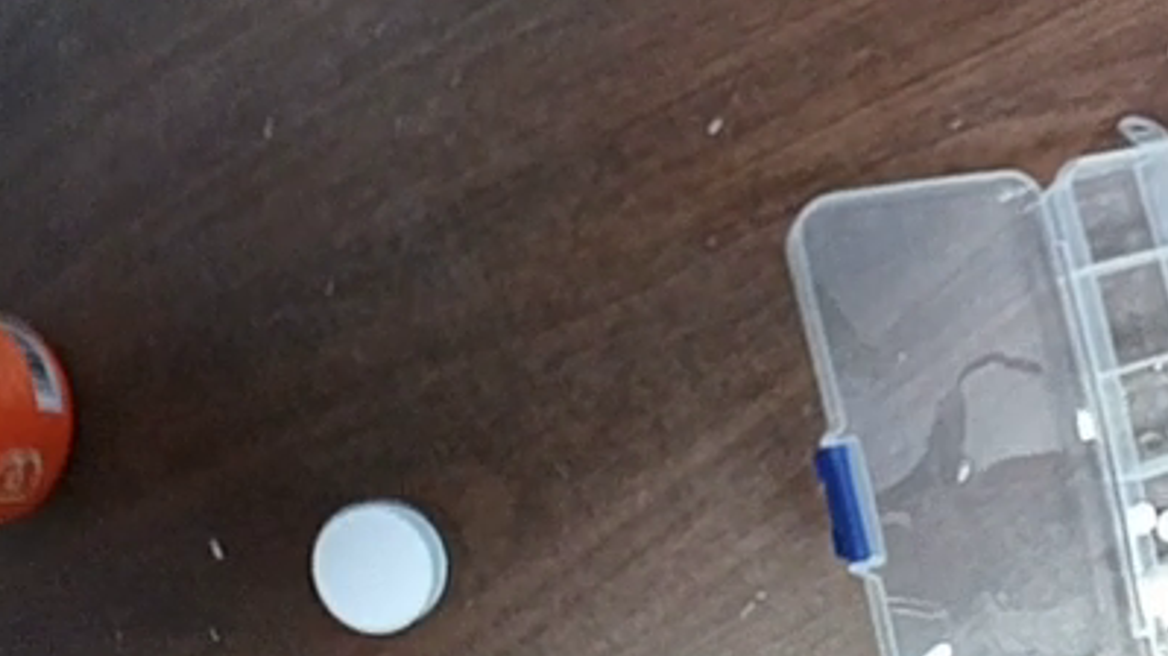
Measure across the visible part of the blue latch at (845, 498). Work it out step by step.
True size ≈ 2.6 cm
Endpoints: (833, 444), (860, 564)
Size in pixels = √((860 - 833)² + (564 - 444)²) = 123 px
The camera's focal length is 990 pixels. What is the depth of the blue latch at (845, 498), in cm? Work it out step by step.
Depth = focal length · true size / size in pixels = 990 · 2.6 / 123 = 20.9 cm
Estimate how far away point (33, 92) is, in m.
0.237
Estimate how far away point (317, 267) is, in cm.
22.9
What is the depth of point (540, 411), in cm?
22.5
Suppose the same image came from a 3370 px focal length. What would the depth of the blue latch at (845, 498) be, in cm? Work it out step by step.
Depth = focal length · true size / size in pixels = 3370 · 2.6 / 123 = 71.2 cm
